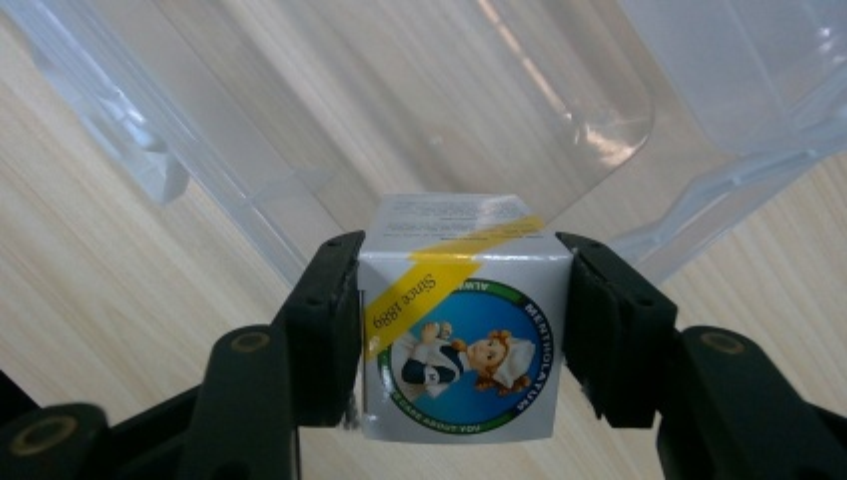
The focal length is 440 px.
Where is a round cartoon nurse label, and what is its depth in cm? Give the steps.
Location: (466, 365)
Opposite edges: (412, 417), (539, 308)
Apparent span = √((539 − 412)² + (417 − 308)²) = 167 px
True span ≈ 3.4 cm
Depth = focal length × true span ÷ apparent span = 440 × 3.4 ÷ 167 = 9.0 cm
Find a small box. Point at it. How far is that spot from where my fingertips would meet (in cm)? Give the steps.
Where the fingertips would meet: at (457, 265), depth ≈ 11.2 cm
Small box: at (466, 265), depth ≈ 8.4 cm
Ahead = object depth − fingertip depth = 8.4 − 11.2 = -2.8 cm
Right of the fingertips ≈ 0.0 cm
Down from the fingertips ≈ -0.2 cm
Distance = √(ahead² + right² + down²) = √((-2.8)² + 0.0² + (-0.2)²) = 2.8 cm
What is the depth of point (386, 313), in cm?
8.6
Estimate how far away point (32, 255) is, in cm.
22.0
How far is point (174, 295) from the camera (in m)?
0.229
